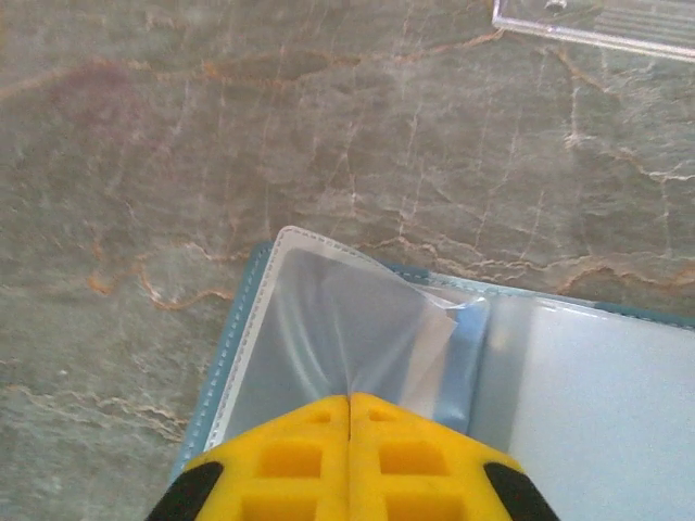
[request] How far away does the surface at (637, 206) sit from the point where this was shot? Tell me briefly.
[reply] 0.118 metres, roughly.
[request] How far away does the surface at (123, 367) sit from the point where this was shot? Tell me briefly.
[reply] 0.143 metres, roughly.
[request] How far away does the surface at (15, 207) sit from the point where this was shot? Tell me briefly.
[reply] 0.188 metres, roughly.
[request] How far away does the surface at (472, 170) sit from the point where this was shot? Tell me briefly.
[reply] 0.135 metres, roughly.
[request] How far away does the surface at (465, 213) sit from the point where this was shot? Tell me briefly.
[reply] 0.131 metres, roughly.
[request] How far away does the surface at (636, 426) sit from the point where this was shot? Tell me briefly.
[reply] 0.095 metres, roughly.
